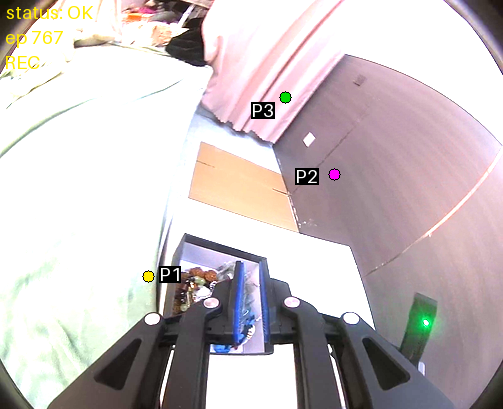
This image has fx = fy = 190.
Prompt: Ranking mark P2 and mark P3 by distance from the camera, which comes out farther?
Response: Mark P3.

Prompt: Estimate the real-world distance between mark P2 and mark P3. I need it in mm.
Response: Approximately 795 mm.

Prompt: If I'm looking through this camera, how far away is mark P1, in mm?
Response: Approximately 199 mm.

